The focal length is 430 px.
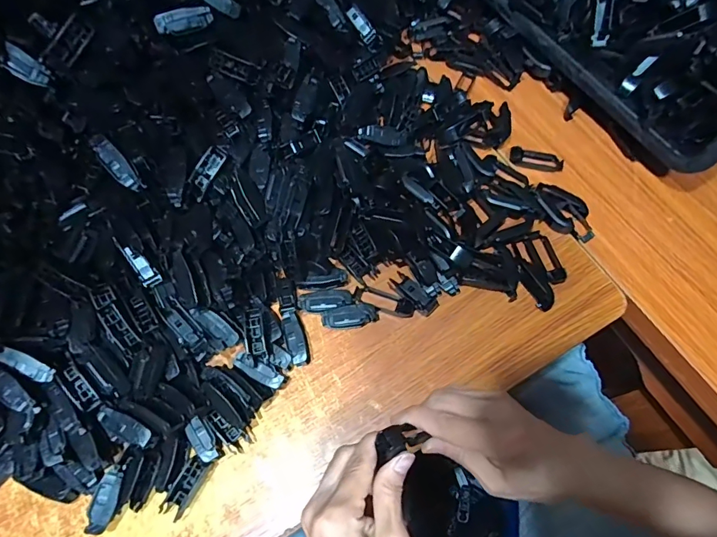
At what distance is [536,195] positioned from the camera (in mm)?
430

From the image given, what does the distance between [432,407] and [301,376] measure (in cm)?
13.9

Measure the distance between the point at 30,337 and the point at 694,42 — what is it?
60.4cm

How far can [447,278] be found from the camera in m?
0.39

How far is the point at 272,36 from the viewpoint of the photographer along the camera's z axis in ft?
1.40

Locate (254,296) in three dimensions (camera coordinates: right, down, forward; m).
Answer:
(-0.093, 0.027, 0.397)

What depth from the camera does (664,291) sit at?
0.40 metres

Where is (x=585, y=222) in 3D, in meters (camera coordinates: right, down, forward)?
(0.224, -0.043, 0.422)

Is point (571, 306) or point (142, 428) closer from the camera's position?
point (142, 428)

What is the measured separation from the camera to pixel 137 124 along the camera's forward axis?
1.258 ft

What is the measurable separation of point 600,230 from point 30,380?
1.675 ft

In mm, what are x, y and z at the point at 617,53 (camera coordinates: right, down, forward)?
(251, -206, 431)

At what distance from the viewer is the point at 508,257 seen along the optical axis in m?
0.40

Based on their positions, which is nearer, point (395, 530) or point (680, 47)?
point (395, 530)

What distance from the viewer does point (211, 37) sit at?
0.41 m

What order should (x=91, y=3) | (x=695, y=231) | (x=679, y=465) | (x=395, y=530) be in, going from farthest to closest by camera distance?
1. (x=679, y=465)
2. (x=695, y=231)
3. (x=91, y=3)
4. (x=395, y=530)

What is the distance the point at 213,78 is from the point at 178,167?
87 millimetres

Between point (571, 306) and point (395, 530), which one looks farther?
point (571, 306)

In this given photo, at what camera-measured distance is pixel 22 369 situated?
331mm

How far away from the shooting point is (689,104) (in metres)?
0.39

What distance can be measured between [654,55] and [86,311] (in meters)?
0.55

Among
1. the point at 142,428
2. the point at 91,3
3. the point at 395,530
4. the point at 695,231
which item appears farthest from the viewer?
the point at 695,231

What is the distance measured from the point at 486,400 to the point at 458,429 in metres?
0.03
